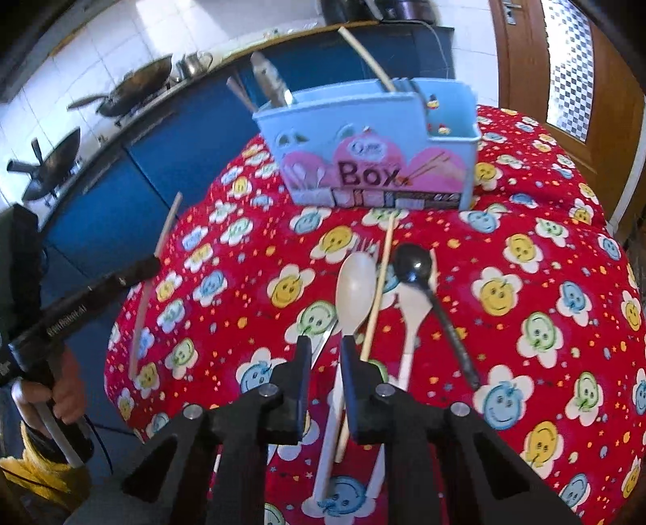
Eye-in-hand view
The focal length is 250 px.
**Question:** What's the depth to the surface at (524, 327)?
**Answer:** It's roughly 120 millimetres from the lens.

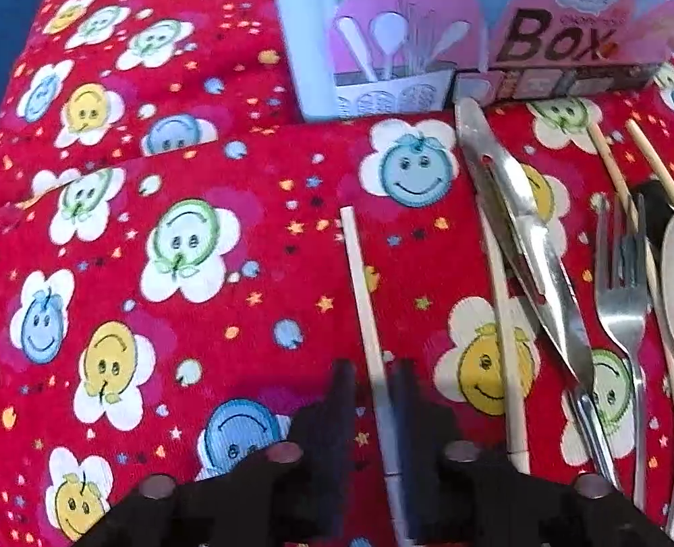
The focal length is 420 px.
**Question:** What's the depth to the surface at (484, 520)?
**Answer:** It's roughly 60 millimetres from the lens.

